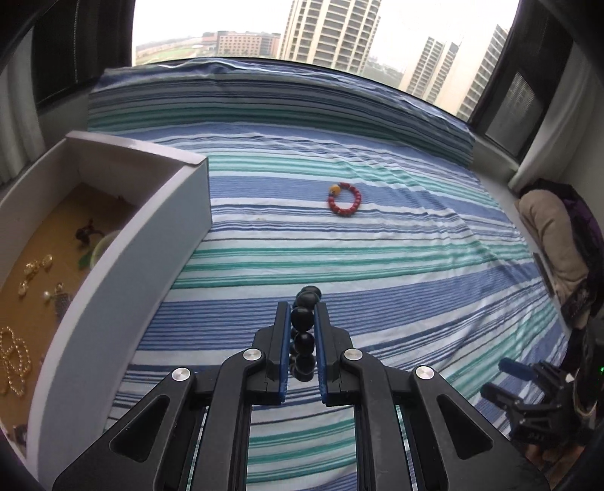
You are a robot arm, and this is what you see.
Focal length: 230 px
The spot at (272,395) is fifteen centimetres above the bed.
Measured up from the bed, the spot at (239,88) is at seven centimetres.
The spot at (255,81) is nine centimetres above the bed.
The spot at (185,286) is zero centimetres above the bed.
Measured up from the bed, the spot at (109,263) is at ten centimetres.
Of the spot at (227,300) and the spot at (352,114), the spot at (227,300) is lower.
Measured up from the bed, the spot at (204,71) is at eleven centimetres.
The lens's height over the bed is twenty-two centimetres.
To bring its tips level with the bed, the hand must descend ten centimetres.
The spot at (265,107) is three centimetres above the bed.
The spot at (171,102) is five centimetres above the bed.
